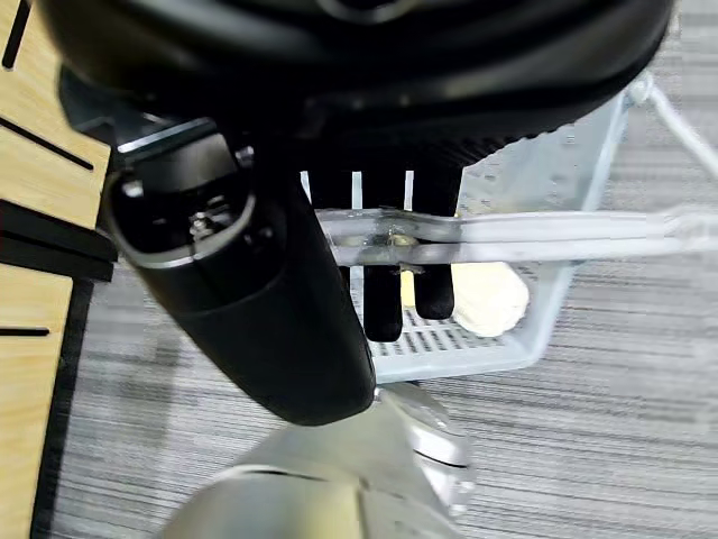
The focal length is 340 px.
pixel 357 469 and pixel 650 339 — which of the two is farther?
pixel 650 339

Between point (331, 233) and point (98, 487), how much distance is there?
2.720 ft

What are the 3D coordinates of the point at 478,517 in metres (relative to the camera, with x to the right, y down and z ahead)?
(0.193, 0.386, 0.546)

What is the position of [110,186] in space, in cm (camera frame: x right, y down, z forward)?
(-3.7, -1.4, 5.0)

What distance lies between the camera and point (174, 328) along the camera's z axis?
0.67 meters

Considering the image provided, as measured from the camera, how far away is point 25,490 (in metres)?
0.55

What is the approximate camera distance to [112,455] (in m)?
0.64

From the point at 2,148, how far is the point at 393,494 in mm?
686

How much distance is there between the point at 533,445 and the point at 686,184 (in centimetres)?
51.2

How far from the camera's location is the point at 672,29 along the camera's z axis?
61.4 cm

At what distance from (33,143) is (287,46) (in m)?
0.72

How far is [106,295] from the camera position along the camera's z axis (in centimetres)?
69.3

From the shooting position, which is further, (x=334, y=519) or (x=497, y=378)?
(x=497, y=378)

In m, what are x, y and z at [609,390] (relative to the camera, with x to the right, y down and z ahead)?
(0.405, 0.180, 0.547)

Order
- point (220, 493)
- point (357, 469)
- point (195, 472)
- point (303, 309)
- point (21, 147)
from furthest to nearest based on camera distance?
1. point (195, 472)
2. point (21, 147)
3. point (357, 469)
4. point (220, 493)
5. point (303, 309)

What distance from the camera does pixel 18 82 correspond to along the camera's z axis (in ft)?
1.62

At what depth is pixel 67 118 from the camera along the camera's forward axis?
1.88 inches

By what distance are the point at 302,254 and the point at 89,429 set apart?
2.774 feet

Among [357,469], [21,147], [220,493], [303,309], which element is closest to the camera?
[303,309]

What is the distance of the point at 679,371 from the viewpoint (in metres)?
0.54

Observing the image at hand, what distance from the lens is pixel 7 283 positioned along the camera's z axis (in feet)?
1.68

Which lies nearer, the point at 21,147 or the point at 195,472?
the point at 21,147

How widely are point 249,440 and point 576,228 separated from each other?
64.3cm
